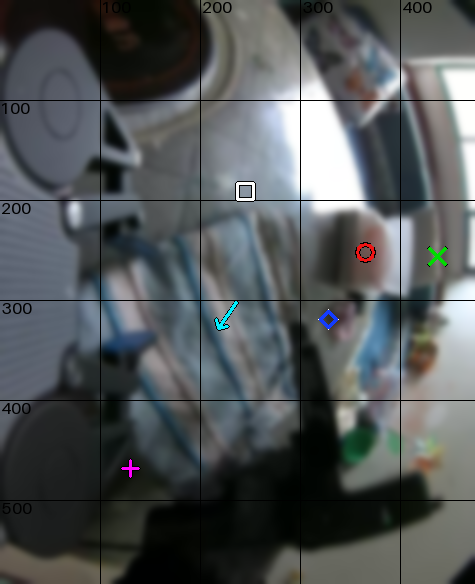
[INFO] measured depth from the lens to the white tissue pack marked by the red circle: 35.1 cm
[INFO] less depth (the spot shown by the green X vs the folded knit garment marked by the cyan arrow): The folded knit garment marked by the cyan arrow
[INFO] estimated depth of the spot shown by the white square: 24.1 cm
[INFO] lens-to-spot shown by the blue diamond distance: 38.0 cm
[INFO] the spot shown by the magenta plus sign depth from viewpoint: 18.9 cm
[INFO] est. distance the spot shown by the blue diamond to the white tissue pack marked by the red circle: 11.4 cm
